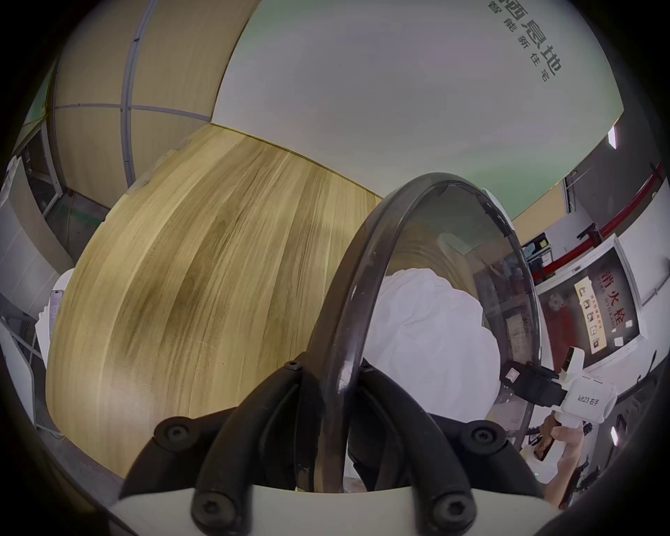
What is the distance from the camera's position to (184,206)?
282 millimetres

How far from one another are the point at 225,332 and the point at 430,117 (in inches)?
25.78

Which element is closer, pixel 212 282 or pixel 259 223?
pixel 212 282

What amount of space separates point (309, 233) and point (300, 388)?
0.352 meters

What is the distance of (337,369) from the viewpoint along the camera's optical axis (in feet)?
0.239

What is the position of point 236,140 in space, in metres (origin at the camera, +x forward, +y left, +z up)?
(0.424, 0.268, 0.350)

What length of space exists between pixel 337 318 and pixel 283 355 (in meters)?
0.229

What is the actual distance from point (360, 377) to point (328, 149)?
57.6 cm

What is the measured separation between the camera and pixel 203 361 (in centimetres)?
20.6

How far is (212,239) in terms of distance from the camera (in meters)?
0.289

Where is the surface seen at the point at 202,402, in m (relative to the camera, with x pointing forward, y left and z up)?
(0.179, 0.170, -0.171)

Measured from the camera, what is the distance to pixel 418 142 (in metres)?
0.459

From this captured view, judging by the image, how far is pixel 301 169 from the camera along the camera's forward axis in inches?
19.50

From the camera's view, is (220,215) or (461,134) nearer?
(220,215)

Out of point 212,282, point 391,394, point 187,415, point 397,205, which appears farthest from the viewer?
point 212,282

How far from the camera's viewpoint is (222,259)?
284 mm

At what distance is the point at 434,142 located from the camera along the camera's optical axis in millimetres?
449

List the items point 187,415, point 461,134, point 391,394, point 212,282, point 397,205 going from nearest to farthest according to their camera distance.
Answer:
point 391,394
point 397,205
point 187,415
point 212,282
point 461,134

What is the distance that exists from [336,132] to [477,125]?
41.6 cm

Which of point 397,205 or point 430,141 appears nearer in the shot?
point 397,205

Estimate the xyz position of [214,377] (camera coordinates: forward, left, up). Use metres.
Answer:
(0.204, 0.158, -0.142)

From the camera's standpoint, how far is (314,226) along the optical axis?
0.421 metres

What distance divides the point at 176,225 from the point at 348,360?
0.350 m
